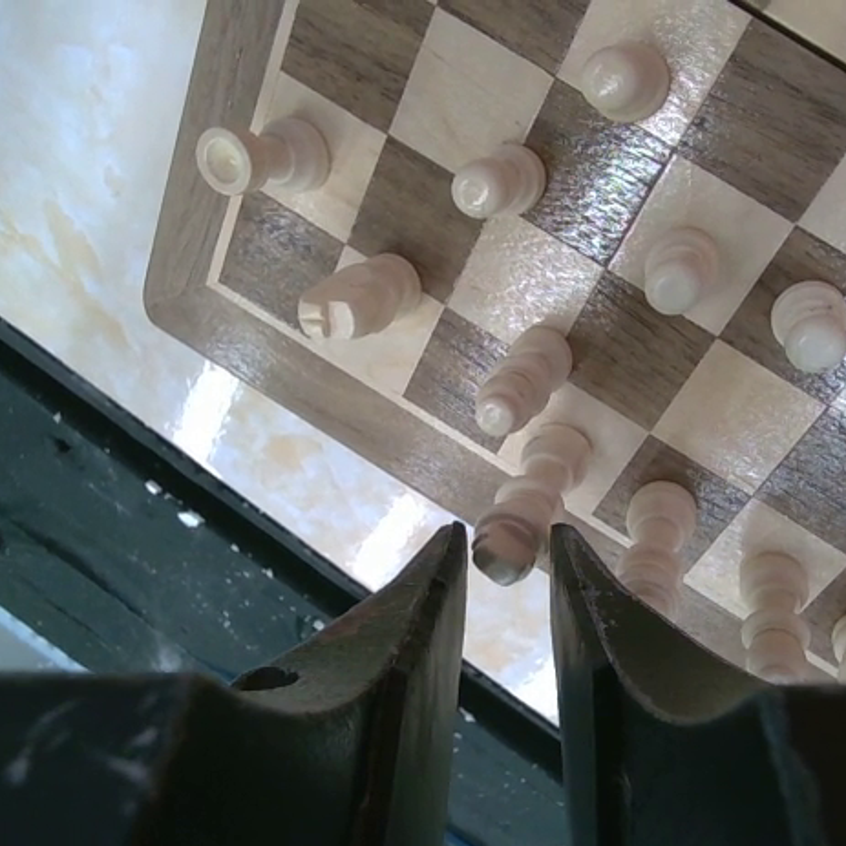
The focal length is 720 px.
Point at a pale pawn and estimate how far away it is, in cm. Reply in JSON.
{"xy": [512, 530], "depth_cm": 14.6}
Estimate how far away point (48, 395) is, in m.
0.27
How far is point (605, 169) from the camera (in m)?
0.16
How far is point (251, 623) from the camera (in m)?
0.28
